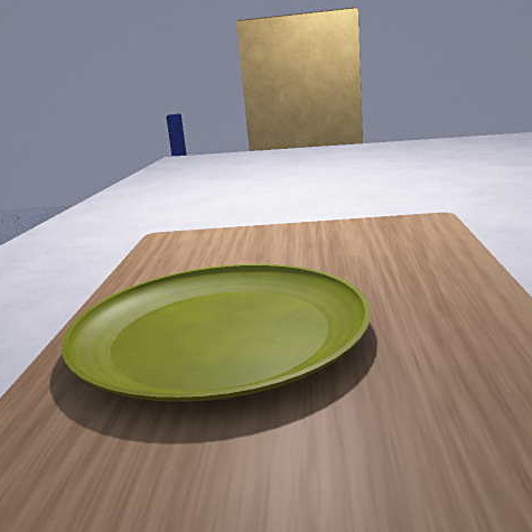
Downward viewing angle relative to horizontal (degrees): 19
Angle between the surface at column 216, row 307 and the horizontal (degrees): 0
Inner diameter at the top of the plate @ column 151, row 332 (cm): 23.4
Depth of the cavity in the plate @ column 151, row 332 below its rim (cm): 1.6
